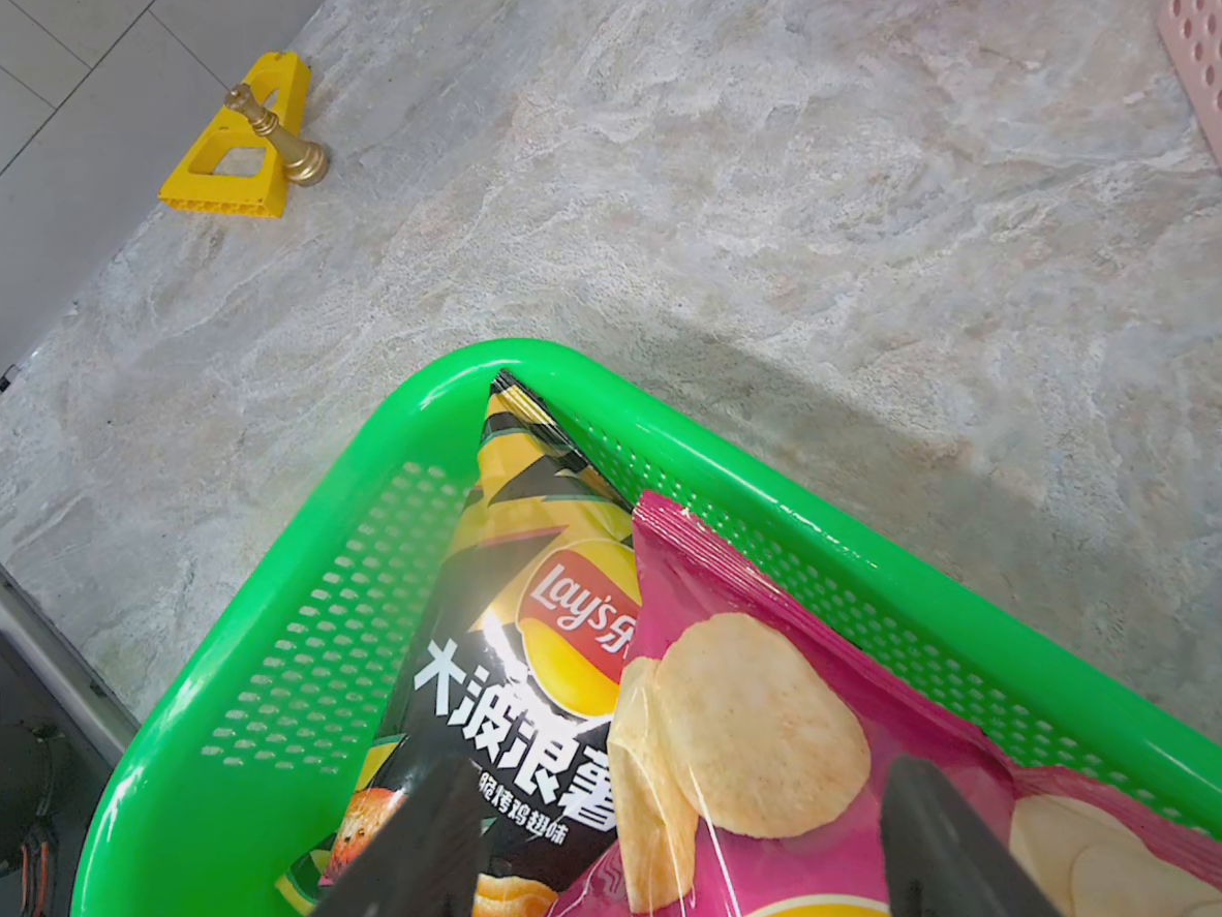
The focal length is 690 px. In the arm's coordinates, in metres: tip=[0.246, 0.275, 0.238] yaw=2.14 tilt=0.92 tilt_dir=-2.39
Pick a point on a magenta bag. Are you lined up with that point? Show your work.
Magenta bag: at (783, 908)
Spot straight below the gripper: (769, 767)
Gap right in the image ≈ 0.002 m
Gap up in the image ≈ -0.026 m
Image right, in the arm's axes = (cos(yaw), sin(yaw)) = (cos(2.14), sin(2.14)) = (-0.539, 0.842)
Image up, in the arm's axes = (-sin(yaw), cos(yaw)) = (-0.842, -0.539)
Move = gap right * image right + gap up * image up = 0.002 * (-0.539, 0.842) + (-0.026) * (-0.842, -0.539) = (0.021, 0.016) m
Goal = tip + move = (0.246, 0.275) + (0.021, 0.016) = (0.267, 0.291) m
Length of the move = sqrt(0.021^2 + 0.016^2) = 0.026 m
Lined up (within 0.02 m)? 0.026 >= 0.02, so no
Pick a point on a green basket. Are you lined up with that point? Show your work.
Green basket: at (231, 787)
Spot straight below the gripper: (769, 767)
Gap right in the image ≈ -0.224 m
Gap up in the image ≈ -0.011 m
Image right, in the arm's axes = (cos(yaw), sin(yaw)) = (cos(2.14), sin(2.14)) = (-0.539, 0.842)
Image up, in the arm's axes = (-sin(yaw), cos(yaw)) = (-0.842, -0.539)
Move = gap right * image right + gap up * image up = -0.224 * (-0.539, 0.842) + (-0.011) * (-0.842, -0.539) = (0.130, -0.183) m
Goal = tip + move = (0.246, 0.275) + (0.130, -0.183) = (0.376, 0.092) m
Length of the move = sqrt(0.130^2 + (-0.183)^2) = 0.224 m
Lined up (within 0.02 m)? 0.224 >= 0.02, so no
